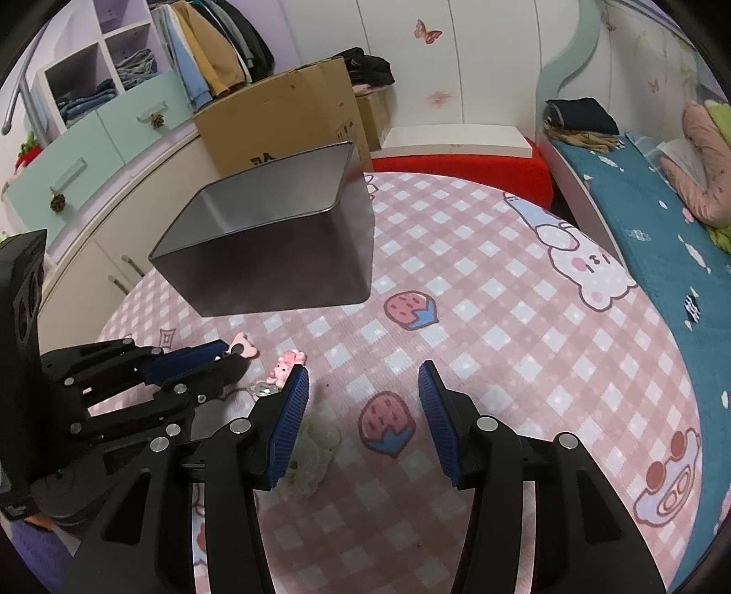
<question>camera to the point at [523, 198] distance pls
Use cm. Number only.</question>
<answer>101</answer>
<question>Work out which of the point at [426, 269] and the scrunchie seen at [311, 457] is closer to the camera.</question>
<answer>scrunchie seen at [311, 457]</answer>
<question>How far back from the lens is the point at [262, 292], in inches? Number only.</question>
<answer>7</answer>
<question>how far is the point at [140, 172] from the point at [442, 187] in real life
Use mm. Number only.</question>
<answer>921</answer>
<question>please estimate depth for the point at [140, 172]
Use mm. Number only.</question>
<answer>621</answer>
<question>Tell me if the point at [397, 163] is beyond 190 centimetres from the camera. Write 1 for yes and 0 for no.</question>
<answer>0</answer>
